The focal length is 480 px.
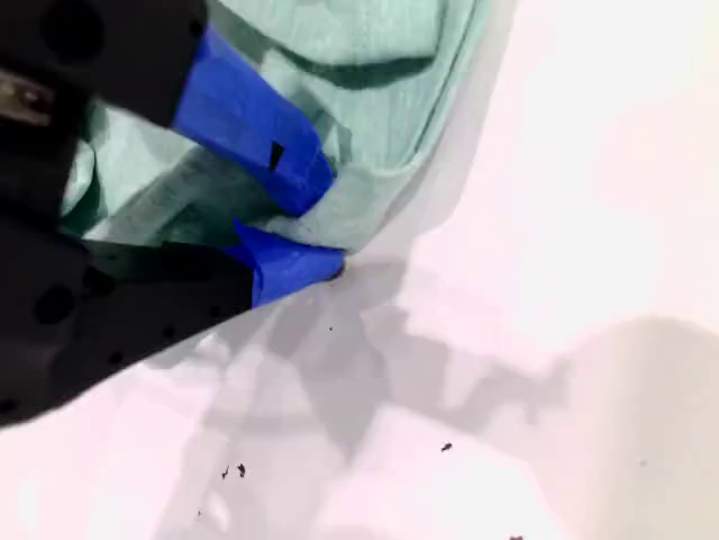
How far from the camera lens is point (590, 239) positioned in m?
0.103

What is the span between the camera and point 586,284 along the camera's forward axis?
0.339ft

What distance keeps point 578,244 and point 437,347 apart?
0.146ft

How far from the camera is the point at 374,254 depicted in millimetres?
134

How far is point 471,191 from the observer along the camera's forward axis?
11.7cm

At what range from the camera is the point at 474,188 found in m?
0.117

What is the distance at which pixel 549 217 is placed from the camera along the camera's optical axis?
0.107 meters

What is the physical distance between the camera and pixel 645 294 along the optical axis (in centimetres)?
9.7

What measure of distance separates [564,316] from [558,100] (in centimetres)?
5.1

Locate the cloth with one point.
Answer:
[371, 68]

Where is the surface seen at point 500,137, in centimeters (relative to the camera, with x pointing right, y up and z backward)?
(2.7, 3.1, -11.3)

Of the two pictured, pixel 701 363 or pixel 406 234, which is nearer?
pixel 701 363

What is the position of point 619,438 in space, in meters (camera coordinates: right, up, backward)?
(0.048, -0.040, -0.101)

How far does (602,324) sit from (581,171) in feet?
0.117

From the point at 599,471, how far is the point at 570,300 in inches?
1.55

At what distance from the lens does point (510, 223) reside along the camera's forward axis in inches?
4.42
